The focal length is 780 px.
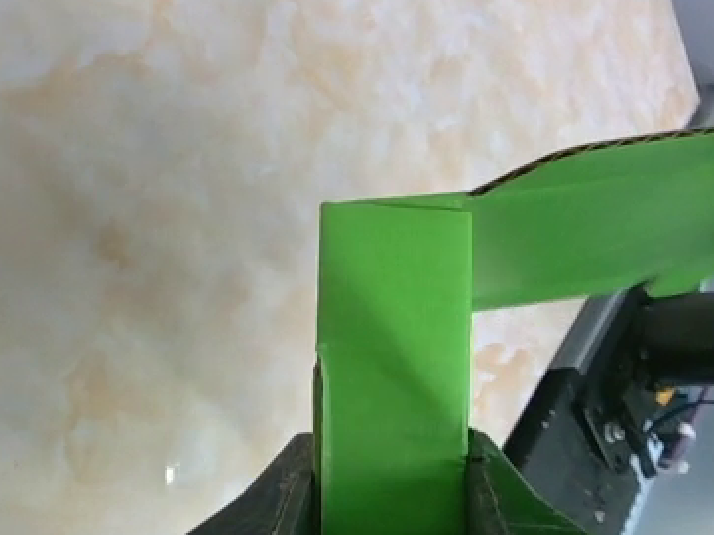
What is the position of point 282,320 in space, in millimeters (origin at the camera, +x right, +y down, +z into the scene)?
(-29, 21, 303)

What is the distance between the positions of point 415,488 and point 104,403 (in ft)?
0.516

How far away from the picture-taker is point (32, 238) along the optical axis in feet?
0.775

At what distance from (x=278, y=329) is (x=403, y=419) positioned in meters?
0.186

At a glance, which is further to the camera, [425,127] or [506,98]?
[506,98]

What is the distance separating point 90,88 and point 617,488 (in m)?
0.394

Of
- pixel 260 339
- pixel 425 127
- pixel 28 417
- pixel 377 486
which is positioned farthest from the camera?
pixel 425 127

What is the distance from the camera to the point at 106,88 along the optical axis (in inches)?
10.21

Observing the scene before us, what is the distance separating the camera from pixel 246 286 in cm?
29.2

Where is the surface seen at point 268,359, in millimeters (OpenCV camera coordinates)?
(-34, 36, 296)

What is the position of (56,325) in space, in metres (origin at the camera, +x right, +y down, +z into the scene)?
(-0.091, 0.018, 0.238)

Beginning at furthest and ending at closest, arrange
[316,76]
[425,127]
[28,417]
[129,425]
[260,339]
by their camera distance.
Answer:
[425,127], [316,76], [260,339], [129,425], [28,417]

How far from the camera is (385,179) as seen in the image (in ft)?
1.163

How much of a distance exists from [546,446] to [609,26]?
0.962 ft

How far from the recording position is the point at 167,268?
0.268 meters

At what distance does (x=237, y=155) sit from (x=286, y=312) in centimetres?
6.2

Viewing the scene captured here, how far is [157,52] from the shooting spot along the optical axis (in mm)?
275

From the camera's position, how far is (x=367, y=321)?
4.73 inches

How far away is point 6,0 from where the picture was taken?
0.786 feet

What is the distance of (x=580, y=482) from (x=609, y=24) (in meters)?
0.309

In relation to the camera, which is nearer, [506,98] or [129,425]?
[129,425]

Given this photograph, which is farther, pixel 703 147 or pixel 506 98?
pixel 506 98

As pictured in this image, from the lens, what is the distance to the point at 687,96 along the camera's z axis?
63.4 centimetres
